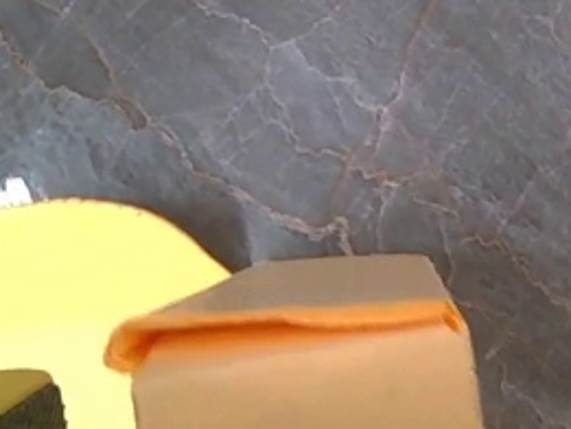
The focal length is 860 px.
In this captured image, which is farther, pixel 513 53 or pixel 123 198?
pixel 123 198

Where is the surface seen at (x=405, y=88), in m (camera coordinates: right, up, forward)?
(0.029, 0.030, 0.202)

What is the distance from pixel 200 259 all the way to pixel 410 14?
0.253 ft

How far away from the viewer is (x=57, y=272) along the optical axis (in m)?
0.216

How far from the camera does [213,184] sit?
21.3cm

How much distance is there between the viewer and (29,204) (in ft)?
0.722

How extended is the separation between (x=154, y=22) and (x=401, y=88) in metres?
0.065

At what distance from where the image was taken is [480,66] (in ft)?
0.649

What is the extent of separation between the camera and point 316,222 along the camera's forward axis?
0.681 feet

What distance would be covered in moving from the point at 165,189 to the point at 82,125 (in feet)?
0.090

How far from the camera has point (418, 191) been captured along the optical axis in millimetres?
202

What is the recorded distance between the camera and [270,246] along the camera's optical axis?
210mm

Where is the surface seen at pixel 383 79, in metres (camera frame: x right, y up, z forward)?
(0.024, 0.032, 0.203)

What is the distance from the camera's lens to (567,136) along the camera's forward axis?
0.635ft

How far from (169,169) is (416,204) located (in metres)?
0.062

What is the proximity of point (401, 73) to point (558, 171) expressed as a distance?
0.044m

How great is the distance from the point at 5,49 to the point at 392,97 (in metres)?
0.101

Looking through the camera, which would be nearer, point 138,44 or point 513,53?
point 513,53

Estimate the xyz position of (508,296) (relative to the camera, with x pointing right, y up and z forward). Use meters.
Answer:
(0.051, -0.019, 0.197)

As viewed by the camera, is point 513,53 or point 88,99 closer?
point 513,53

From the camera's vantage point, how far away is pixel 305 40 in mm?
208
